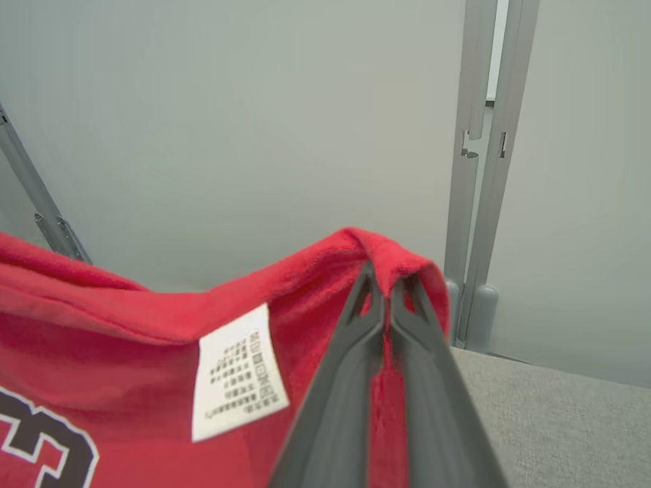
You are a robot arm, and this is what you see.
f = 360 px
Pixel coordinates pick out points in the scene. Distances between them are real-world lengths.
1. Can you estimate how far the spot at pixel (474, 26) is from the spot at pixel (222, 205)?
54.1 centimetres
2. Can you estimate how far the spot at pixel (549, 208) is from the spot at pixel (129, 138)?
76.7 centimetres
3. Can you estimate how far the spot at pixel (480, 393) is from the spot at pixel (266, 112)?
50.9 centimetres
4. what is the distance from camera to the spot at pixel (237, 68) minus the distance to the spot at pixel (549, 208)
8.7 centimetres
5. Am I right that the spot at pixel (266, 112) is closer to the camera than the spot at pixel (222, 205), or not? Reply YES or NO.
YES
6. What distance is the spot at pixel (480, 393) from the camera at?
29.9 centimetres
